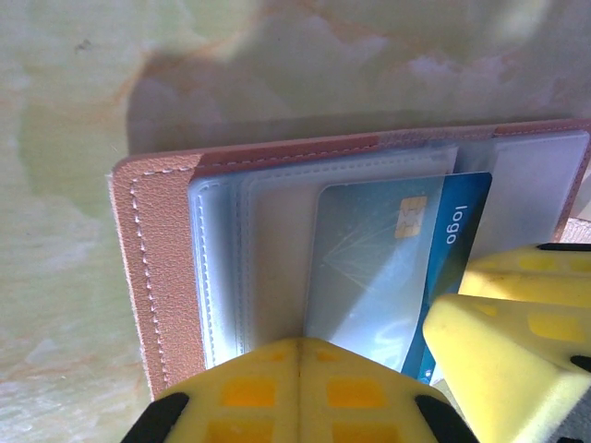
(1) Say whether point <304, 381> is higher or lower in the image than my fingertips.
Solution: lower
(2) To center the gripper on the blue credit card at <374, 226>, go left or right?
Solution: right
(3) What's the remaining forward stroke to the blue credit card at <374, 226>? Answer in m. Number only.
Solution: 0.008
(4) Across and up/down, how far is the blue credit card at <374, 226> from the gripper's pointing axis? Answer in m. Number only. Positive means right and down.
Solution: [0.018, -0.028]
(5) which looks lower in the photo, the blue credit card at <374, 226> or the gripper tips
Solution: the gripper tips
